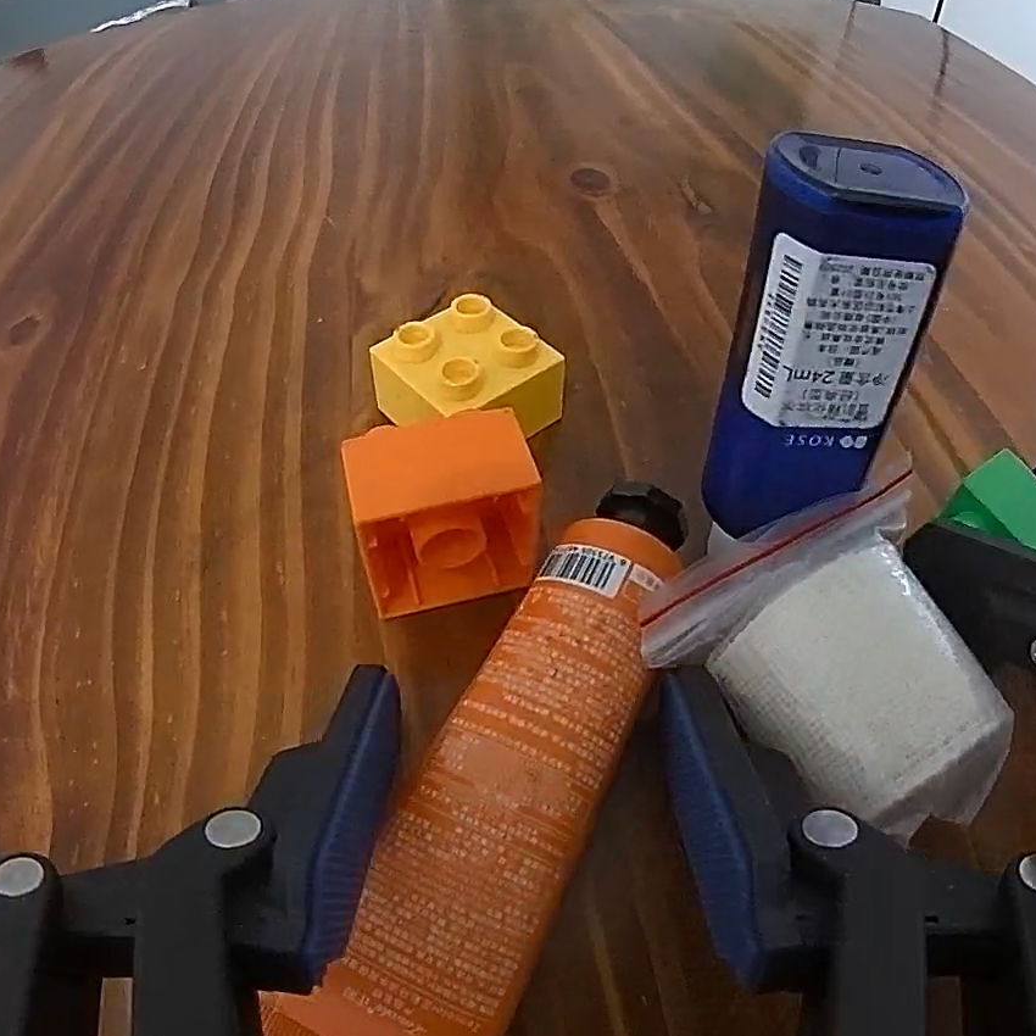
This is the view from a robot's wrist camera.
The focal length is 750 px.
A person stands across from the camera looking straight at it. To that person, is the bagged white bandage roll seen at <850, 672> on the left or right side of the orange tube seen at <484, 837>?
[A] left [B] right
A
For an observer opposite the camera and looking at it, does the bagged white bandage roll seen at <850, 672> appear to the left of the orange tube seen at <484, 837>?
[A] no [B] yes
B
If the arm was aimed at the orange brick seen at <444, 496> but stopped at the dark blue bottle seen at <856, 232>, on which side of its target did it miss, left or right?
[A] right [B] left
A
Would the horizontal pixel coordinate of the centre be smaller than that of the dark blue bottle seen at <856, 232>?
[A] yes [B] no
A
